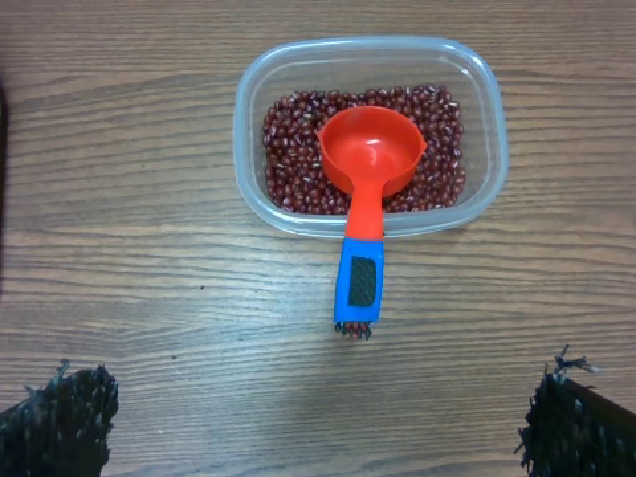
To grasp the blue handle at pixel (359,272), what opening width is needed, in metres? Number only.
0.023
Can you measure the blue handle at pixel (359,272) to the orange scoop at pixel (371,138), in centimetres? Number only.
11.4
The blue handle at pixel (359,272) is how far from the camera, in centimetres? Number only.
21.9
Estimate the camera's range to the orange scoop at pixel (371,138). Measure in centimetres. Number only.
29.4
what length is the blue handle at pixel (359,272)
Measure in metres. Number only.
0.043
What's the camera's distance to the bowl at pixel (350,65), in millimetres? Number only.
271
